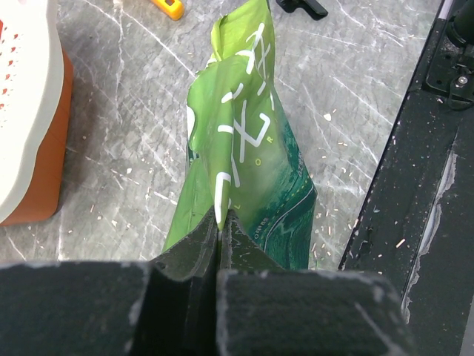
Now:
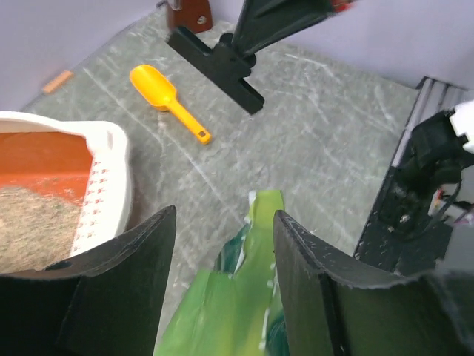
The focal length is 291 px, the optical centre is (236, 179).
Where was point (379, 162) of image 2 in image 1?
[420, 16]
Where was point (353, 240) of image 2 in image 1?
[388, 119]
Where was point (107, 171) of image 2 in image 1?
[21, 36]
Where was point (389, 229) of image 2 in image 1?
[440, 100]
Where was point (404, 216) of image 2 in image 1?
[462, 79]
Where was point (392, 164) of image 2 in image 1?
[439, 15]
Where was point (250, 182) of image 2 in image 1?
hidden
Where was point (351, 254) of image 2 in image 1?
[386, 137]
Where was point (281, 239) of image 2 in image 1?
on the gripper
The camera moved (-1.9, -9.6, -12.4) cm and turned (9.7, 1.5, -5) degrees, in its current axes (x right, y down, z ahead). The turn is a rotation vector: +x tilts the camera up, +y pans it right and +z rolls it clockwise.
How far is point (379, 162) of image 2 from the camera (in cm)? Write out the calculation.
In image 1: (420, 16)
Lens distortion: small
Corrected for the turn = (420, 16) rotated by (-9.7, -1.5, 5) degrees = (408, 92)
Disparity in y = 92 − 162 = -70 px
Pixels from centre = 92 − 179 = -87 px
Depth = (focal length × move down − pixels from centre × move ahead) ÷ disparity = (291 × (-9.6) − (-87) × (-12.4)) ÷ (-70) = (-2793.6 − 1078.8) ÷ (-70) = -3872.4 ÷ (-70) = 55.3 cm
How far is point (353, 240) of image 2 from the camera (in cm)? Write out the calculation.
In image 1: (388, 119)
Lens distortion: small
Corrected for the turn = (388, 119) rotated by (-9.7, -1.5, 5) degrees = (378, 182)
Disparity in y = 182 − 240 = -58 px
Pixels from centre = 182 − 179 = 3 px
Depth = (focal length × move down − pixels from centre × move ahead) ÷ disparity = (291 × (-9.6) − 3 × (-12.4)) ÷ (-58) = (-2793.6 − (-37.2)) ÷ (-58) = -2756.4 ÷ (-58) = 47.5 cm
